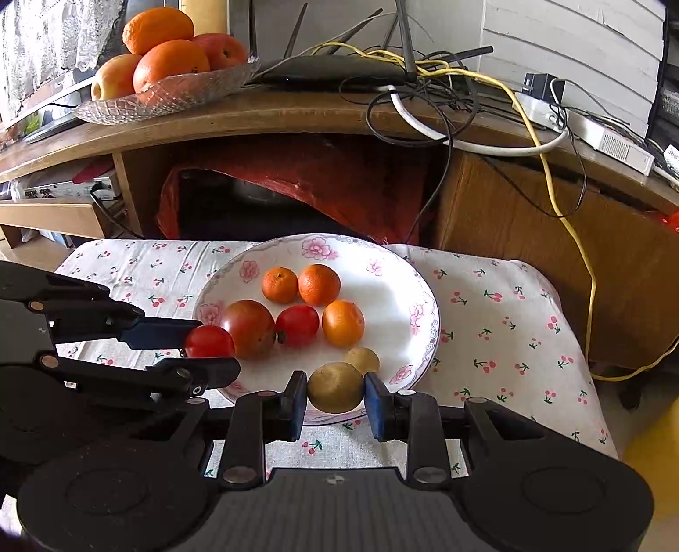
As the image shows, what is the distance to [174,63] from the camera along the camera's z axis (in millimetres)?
236

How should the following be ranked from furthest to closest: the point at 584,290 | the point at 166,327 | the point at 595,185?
the point at 584,290 → the point at 595,185 → the point at 166,327

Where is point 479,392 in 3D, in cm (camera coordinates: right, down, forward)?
(10.3, 8.4, 21.3)

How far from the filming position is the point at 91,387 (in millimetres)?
87

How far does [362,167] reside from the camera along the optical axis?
41.4cm

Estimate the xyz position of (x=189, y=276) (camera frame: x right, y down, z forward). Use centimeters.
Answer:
(-14.6, -0.1, 29.4)

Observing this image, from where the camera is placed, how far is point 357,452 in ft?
0.599

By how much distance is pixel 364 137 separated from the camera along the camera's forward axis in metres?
0.435

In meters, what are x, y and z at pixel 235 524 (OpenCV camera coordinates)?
(-0.016, 0.038, 0.037)

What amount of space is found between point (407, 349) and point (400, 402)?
12.7 cm

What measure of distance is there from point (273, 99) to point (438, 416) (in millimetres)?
325

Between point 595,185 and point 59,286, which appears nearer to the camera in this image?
point 59,286

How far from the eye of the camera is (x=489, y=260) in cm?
31.4

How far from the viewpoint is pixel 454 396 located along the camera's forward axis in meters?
0.211

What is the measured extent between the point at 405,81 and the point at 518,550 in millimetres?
429

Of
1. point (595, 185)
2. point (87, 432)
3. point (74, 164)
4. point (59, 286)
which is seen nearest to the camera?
point (87, 432)

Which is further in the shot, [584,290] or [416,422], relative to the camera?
[584,290]

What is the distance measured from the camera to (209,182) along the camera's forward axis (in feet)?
1.326

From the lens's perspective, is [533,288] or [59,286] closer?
[59,286]

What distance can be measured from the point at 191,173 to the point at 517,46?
0.574 meters

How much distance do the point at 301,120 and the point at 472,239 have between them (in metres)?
0.208

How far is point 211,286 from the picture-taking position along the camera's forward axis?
0.248 m

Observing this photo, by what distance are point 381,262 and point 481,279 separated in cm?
10.1
